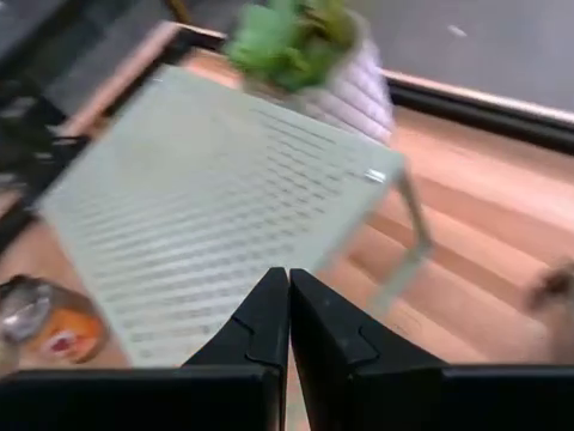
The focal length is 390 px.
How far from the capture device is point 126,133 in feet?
1.31

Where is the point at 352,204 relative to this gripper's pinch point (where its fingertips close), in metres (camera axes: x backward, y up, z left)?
(-0.138, 0.027, -0.039)

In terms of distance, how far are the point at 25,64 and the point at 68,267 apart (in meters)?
0.62

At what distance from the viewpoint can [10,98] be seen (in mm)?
462

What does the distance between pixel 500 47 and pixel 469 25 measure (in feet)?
0.65

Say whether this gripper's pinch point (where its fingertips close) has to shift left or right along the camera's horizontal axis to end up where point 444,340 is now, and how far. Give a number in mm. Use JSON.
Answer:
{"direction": "right", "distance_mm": 121}

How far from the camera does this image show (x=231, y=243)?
0.885 ft

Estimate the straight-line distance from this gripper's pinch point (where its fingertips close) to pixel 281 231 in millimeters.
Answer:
149

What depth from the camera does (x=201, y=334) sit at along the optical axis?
24.2cm

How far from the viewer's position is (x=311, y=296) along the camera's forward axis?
3.37 inches

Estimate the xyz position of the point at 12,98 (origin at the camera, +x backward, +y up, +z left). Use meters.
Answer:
(-0.464, 0.149, 0.349)

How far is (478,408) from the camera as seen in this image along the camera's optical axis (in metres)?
0.04

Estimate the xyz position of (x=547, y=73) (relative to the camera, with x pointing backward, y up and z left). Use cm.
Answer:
(-135.1, 47.0, -85.7)

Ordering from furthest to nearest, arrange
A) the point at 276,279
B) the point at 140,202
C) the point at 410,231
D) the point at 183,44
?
the point at 183,44 → the point at 410,231 → the point at 140,202 → the point at 276,279

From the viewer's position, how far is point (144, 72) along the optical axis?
76.2 centimetres

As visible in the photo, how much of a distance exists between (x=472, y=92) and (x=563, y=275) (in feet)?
0.75

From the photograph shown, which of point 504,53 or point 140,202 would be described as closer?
point 140,202

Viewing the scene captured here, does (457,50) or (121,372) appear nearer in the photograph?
(121,372)

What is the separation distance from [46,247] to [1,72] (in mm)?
520

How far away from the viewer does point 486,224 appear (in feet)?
1.15

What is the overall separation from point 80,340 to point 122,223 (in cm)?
18.8

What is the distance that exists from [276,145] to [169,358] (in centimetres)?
17.1

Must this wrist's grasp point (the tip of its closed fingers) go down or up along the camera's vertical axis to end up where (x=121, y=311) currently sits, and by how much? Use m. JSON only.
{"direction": "down", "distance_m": 0.052}

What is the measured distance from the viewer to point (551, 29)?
1.44m

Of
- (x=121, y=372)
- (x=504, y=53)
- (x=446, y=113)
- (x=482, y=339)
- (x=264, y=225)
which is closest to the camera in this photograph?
(x=121, y=372)

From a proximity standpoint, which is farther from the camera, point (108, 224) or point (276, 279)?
point (108, 224)

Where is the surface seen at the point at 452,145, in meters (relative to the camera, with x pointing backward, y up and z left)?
(-0.403, 0.070, -0.165)
